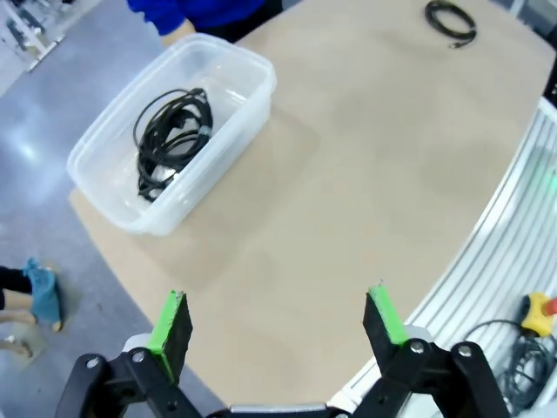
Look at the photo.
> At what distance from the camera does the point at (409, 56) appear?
Approximately 570 millimeters.
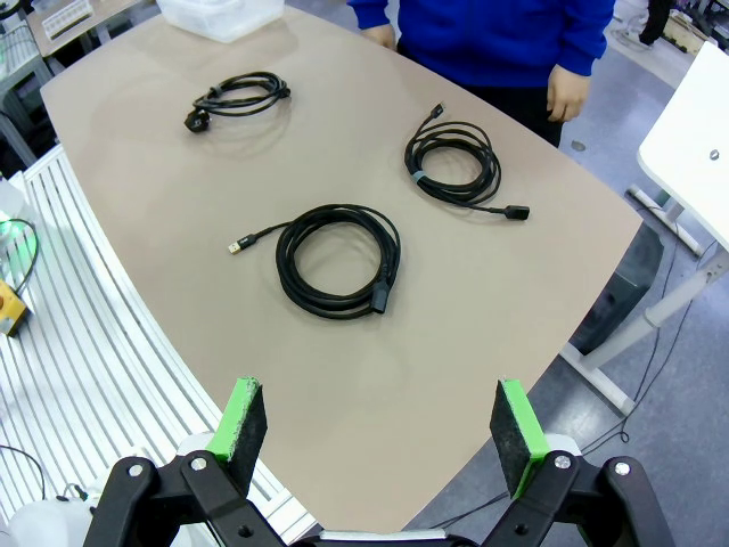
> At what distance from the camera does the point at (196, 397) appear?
Approximately 555 millimeters.
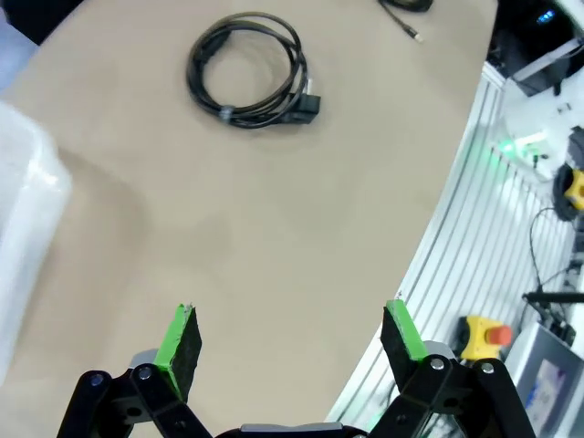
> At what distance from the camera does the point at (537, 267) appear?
Approximately 638 millimeters.
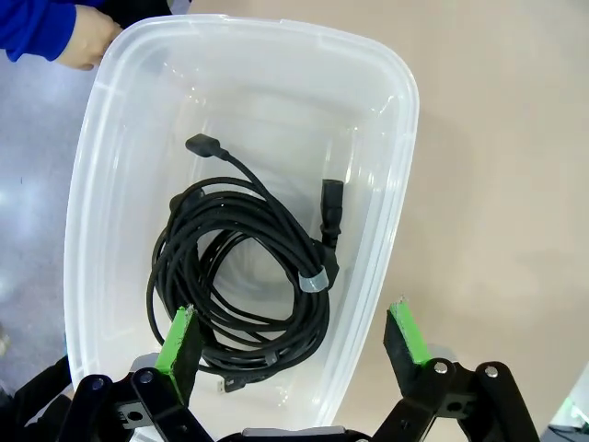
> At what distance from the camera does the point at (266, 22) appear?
Approximately 168 millimeters.
